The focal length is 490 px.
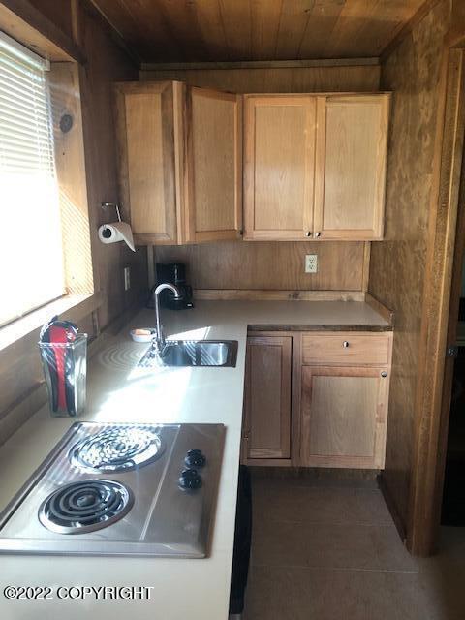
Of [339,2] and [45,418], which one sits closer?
[45,418]

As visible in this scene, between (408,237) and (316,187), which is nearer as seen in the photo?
(408,237)

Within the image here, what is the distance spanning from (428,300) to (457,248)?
221mm

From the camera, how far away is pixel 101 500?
1.03 m

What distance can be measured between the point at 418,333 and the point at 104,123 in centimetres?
164

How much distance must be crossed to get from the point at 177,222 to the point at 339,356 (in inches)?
41.6

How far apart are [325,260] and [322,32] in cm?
121

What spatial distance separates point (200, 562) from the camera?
2.83ft

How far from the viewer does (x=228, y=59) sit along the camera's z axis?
2.74 m

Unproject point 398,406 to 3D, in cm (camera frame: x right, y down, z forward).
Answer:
(79, 46, 235)

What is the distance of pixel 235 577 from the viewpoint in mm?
1499

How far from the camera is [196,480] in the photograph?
42.3 inches

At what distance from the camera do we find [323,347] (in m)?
2.51

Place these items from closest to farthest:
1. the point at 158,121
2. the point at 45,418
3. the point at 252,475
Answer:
the point at 45,418, the point at 158,121, the point at 252,475

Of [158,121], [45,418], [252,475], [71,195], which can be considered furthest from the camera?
[252,475]

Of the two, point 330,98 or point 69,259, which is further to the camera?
point 330,98

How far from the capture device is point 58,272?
76.3 inches

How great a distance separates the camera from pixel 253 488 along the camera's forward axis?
8.65 ft

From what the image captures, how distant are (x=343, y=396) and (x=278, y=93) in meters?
1.62

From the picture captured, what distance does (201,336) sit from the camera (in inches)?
90.7

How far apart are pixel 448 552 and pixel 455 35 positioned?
6.72 feet

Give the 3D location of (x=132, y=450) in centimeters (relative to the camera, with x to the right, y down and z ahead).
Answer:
(-25, 35, 124)

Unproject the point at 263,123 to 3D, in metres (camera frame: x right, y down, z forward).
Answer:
(0.16, -0.97, 2.58)
